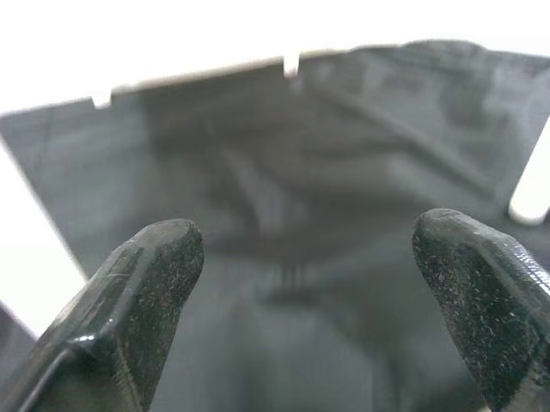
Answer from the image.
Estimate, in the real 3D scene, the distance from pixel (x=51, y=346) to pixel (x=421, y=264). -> 8.7 centimetres
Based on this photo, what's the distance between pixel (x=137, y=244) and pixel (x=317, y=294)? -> 18.8 centimetres
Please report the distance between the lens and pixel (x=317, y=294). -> 24.9 centimetres
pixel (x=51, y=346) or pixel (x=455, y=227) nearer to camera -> pixel (x=51, y=346)
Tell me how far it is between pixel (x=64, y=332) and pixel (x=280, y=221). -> 26.6 centimetres
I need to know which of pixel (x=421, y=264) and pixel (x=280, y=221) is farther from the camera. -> pixel (x=280, y=221)
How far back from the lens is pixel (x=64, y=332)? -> 5.7 centimetres
